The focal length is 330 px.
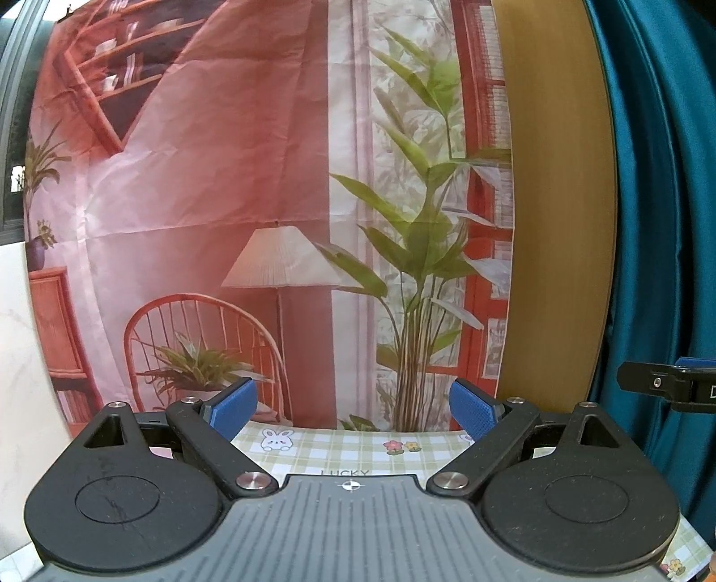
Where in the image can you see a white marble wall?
(17, 358)

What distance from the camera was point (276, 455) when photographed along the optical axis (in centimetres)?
61.7

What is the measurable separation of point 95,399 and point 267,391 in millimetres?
500

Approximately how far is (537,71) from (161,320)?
1.00 metres

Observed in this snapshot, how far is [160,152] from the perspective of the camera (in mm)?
556

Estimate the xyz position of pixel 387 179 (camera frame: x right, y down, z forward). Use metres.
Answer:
(0.060, -0.230, 0.635)

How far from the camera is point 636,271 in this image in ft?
1.99

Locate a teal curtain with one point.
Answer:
(662, 201)

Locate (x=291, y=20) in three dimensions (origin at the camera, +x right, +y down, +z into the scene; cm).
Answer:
(-13.7, -58.2, 52.0)

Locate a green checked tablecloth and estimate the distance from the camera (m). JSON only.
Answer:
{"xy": [358, 450], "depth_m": 0.652}

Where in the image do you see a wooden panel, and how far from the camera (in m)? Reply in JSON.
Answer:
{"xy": [555, 201], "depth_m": 0.614}

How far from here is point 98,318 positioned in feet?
2.01

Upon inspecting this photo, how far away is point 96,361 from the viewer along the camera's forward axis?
635 millimetres

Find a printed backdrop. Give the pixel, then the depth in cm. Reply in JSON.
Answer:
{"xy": [268, 201], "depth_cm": 61.5}

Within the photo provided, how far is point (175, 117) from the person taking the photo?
54.3 centimetres

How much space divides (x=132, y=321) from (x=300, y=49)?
68.8 cm

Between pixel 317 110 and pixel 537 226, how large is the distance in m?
0.51

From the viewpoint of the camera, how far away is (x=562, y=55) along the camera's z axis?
0.53 meters

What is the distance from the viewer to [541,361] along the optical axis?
27.57 inches
